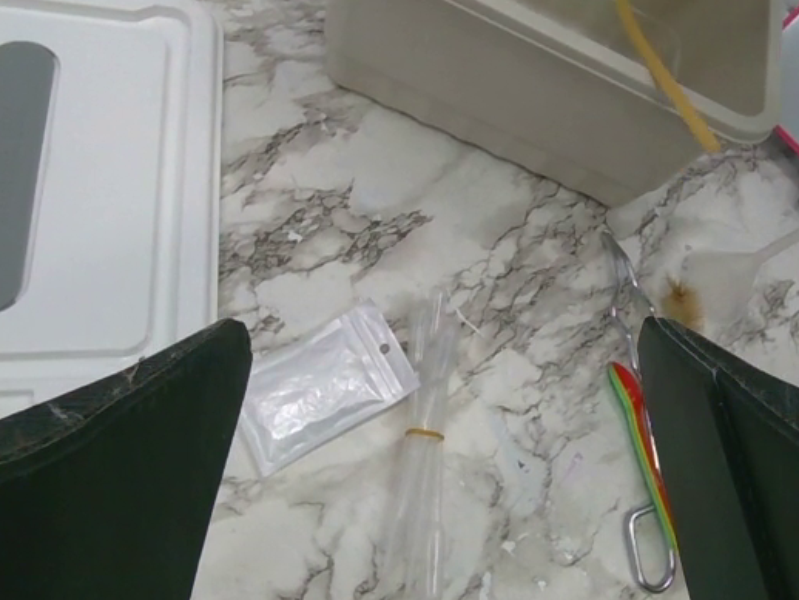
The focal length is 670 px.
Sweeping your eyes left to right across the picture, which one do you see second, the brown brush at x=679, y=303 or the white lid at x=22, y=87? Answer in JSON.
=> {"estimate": "the brown brush"}
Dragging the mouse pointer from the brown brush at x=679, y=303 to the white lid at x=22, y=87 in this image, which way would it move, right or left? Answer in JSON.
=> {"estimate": "left"}
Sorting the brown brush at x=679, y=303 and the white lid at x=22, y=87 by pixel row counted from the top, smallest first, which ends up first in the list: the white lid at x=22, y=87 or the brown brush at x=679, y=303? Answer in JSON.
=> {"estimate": "the white lid"}
